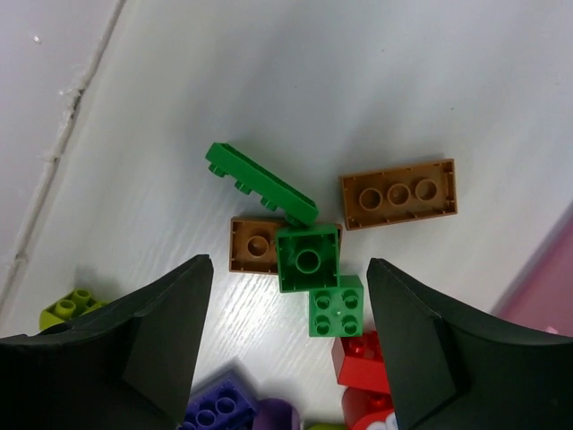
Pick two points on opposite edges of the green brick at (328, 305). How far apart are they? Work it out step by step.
Actual size: about 3.1 cm
Edge pixels: (309, 305), (363, 305)
Size in the image = 363 - 309 = 54 px
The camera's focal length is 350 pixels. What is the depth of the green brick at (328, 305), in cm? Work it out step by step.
Distance from the camera = focal length * actual size / size in the image = 350 * 3.1 / 54 = 20.1 cm
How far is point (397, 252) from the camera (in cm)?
21.7
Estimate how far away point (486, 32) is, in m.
0.193
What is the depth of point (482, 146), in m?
0.204
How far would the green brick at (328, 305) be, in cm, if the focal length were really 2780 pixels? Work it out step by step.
Distance from the camera = focal length * actual size / size in the image = 2780 * 3.1 / 54 = 159.6 cm
